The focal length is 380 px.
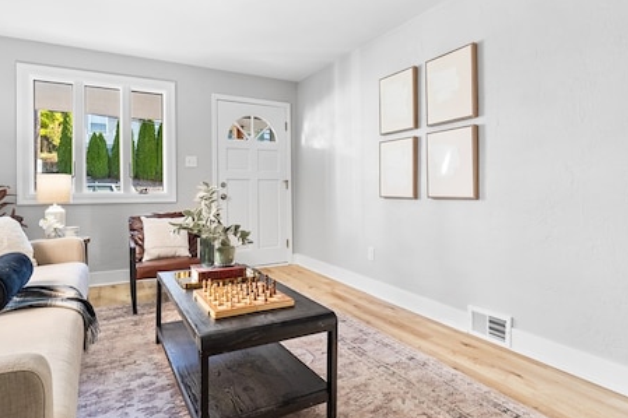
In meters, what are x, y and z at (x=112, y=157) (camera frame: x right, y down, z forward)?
(-2.07, -0.53, 3.79)

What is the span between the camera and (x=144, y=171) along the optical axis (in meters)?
3.96

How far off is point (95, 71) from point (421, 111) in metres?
3.13

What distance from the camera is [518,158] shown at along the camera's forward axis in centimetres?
234

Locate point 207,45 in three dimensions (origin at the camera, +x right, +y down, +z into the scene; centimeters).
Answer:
(-103, -157, 356)

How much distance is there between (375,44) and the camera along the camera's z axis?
344 cm

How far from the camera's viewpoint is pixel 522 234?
233 cm

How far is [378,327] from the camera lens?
8.81 ft

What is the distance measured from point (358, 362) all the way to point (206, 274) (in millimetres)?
976

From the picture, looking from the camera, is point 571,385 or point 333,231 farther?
point 333,231

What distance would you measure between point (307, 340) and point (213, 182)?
2424 millimetres

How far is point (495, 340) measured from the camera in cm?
247

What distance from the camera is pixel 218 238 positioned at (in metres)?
2.10

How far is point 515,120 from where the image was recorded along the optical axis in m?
2.34

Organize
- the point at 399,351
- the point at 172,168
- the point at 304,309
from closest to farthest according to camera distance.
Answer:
the point at 304,309
the point at 399,351
the point at 172,168

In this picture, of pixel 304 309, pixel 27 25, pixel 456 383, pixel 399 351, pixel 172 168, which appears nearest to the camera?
pixel 304 309

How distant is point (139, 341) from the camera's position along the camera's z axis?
94.0 inches

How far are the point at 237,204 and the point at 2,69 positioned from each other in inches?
99.9

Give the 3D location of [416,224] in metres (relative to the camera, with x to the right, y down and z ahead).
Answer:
(0.81, 0.12, 3.06)

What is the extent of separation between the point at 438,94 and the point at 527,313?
1.57 meters

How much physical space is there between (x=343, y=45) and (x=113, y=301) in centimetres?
312

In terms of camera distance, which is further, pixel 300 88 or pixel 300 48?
pixel 300 88

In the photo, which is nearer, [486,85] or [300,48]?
[486,85]
